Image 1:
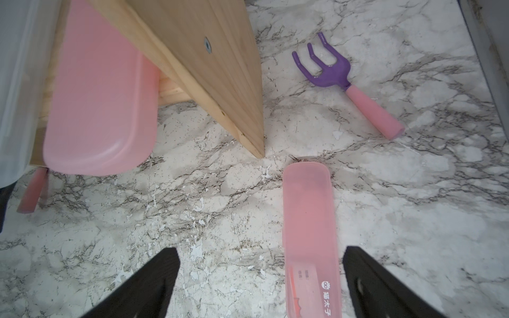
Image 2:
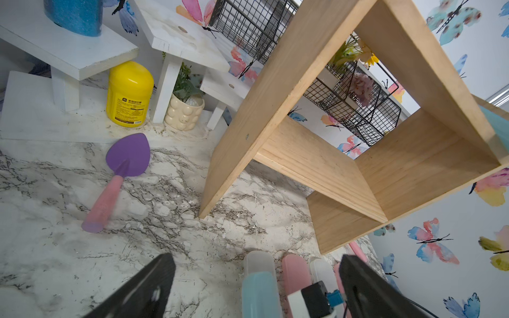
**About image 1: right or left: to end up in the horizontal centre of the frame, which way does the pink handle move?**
Left.

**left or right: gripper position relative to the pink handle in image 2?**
Right.

